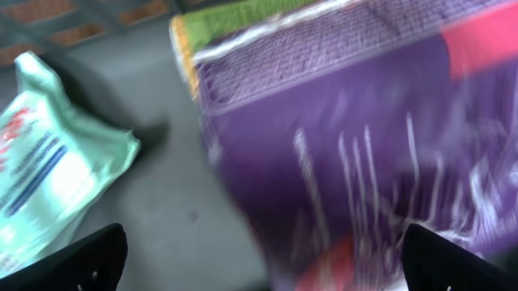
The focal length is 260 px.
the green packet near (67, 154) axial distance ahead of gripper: 5 centimetres
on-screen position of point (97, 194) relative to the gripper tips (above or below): above
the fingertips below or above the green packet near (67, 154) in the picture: below
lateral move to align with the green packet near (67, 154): left 10 centimetres
